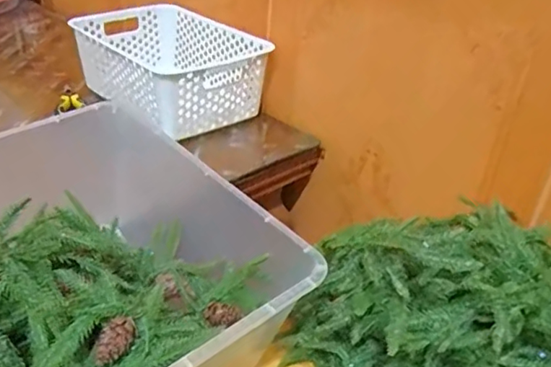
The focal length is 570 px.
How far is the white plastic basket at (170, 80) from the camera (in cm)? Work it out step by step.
Opposite edges: (67, 23), (261, 99)
Real size ≈ 33.7 cm
Apparent size = √((261 - 67)² + (99 - 23)²) = 208 px
Distance from the camera = focal length · real size / apparent size = 570 · 33.7 / 208 = 92.4 cm
